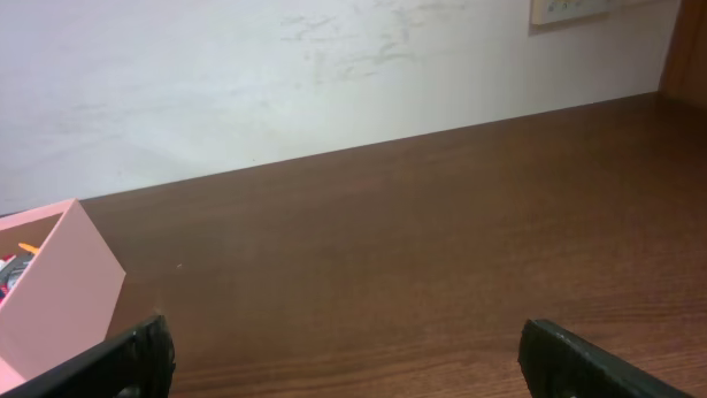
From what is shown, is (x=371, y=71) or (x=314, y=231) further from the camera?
(x=371, y=71)

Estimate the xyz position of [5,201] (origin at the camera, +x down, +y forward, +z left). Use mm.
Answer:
(5, 619, 588)

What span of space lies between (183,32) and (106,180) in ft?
0.94

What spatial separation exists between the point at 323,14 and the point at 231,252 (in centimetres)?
34.7

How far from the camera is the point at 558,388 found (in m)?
0.08

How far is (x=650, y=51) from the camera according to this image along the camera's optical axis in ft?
1.93

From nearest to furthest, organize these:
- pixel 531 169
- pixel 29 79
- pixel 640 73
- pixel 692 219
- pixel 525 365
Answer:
pixel 525 365 → pixel 692 219 → pixel 531 169 → pixel 29 79 → pixel 640 73

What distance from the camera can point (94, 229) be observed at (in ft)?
1.27

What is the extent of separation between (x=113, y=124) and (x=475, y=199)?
0.55 meters

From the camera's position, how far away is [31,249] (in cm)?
36.1

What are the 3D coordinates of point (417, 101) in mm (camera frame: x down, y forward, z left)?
(-155, 595, -103)

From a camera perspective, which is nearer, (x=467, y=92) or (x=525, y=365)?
(x=525, y=365)

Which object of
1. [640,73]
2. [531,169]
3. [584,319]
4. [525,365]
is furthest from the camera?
[640,73]

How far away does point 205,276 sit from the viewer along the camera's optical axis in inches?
15.43

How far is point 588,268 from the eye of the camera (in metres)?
0.32

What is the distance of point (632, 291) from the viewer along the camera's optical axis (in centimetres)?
29.1

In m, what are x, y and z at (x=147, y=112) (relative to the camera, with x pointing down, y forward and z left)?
(-0.133, 0.566, 0.316)

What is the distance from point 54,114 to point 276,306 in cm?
49.5

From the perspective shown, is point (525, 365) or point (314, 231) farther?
point (314, 231)

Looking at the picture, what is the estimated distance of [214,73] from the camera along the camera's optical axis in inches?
21.49

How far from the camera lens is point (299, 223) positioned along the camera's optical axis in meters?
0.45

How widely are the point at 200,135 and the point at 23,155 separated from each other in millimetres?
282

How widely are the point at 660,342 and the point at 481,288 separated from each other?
12.1 centimetres
